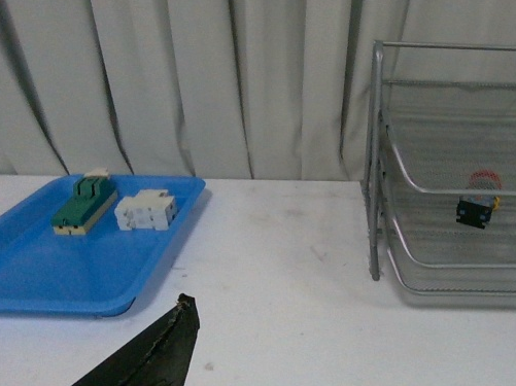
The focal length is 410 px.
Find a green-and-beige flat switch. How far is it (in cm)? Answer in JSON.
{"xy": [83, 202], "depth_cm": 61.3}
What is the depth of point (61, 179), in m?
0.688
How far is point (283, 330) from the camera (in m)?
0.440
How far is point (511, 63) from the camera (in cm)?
62.2
